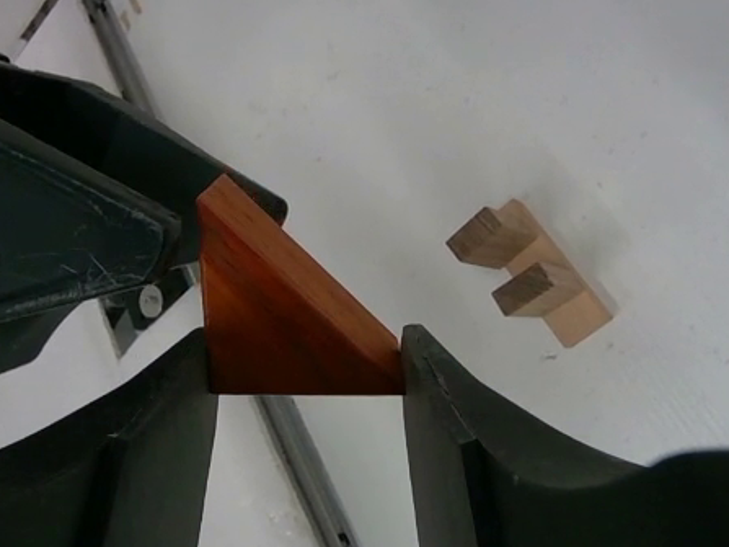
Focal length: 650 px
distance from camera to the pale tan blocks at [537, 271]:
321 mm.
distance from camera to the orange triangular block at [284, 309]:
129 mm.
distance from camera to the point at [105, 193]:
114 mm.
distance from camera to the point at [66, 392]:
636 mm.
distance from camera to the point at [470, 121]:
424 mm.
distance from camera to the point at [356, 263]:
464 mm.
